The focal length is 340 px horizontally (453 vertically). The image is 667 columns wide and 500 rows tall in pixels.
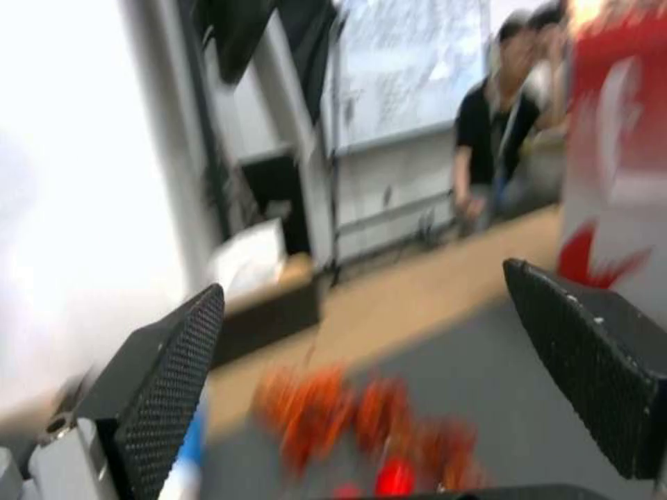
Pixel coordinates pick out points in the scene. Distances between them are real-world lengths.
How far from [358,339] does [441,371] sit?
5.19 inches

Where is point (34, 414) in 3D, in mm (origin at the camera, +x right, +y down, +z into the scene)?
(-424, 172, 482)

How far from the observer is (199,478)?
14.10 inches

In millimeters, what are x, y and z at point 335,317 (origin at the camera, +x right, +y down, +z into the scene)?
(7, 79, 566)

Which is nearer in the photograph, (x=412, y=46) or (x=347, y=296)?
(x=347, y=296)

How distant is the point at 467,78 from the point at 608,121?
2.656 meters

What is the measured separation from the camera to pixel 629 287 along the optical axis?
1.531ft

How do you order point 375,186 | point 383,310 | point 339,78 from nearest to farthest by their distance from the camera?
point 383,310, point 339,78, point 375,186

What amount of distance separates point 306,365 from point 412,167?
2.782 meters

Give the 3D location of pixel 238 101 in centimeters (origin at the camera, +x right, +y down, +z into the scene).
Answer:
(-67.0, -82.7, 244.2)

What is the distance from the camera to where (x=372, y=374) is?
1.429 ft

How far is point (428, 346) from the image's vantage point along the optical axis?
45.8cm

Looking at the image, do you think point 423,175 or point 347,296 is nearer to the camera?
point 347,296

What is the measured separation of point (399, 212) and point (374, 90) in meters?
0.883

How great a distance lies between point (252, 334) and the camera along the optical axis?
56.7cm

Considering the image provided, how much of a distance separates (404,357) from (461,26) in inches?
112.59

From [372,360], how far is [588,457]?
23.7 cm

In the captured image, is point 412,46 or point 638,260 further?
point 412,46

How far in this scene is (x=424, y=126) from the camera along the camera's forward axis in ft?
9.157

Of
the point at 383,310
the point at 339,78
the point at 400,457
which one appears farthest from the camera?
the point at 339,78

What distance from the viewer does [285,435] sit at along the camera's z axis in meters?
0.379

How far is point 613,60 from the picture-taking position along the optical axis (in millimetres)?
435

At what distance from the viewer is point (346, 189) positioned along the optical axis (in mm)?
2902
